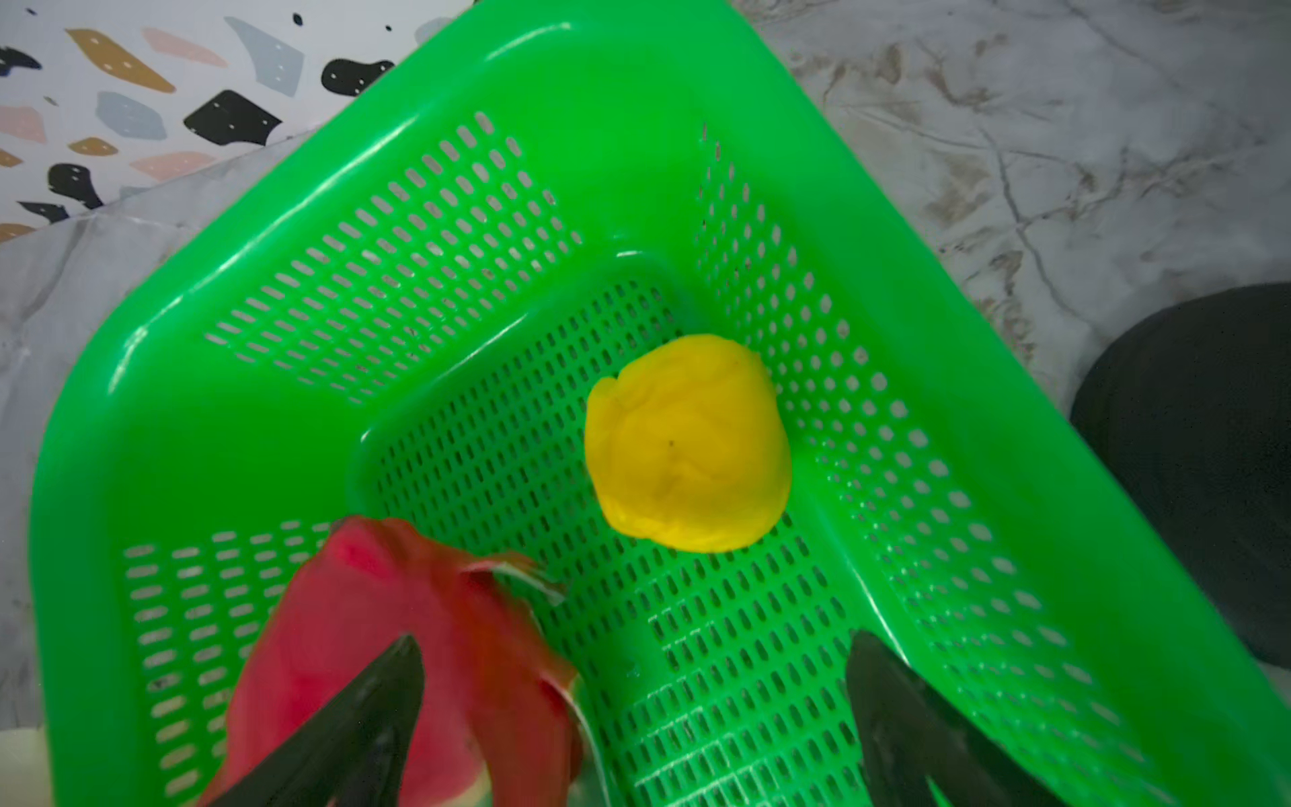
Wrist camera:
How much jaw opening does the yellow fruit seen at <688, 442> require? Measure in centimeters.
My estimate is 6.3 cm.

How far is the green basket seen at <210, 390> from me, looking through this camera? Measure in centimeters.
The green basket seen at <210, 390> sits about 17.6 cm away.

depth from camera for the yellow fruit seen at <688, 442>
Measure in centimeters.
The yellow fruit seen at <688, 442> sits about 13.7 cm away.

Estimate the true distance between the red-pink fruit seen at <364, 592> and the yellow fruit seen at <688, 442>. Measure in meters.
Looks like 0.101 m.

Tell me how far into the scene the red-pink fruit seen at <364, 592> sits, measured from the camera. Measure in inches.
That's 5.0 in.

